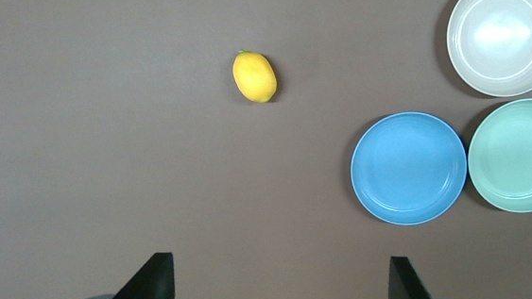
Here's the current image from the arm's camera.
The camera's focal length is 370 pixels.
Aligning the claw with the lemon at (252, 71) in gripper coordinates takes 7.2 cm to the left and 12.7 cm up.
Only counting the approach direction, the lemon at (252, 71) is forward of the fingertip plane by 41.6 cm.
